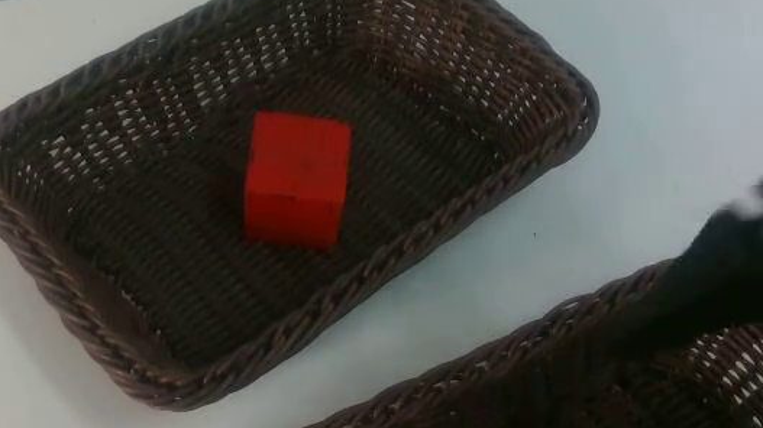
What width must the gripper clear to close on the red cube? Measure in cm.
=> 5.0 centimetres
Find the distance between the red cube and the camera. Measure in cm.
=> 43.4 centimetres
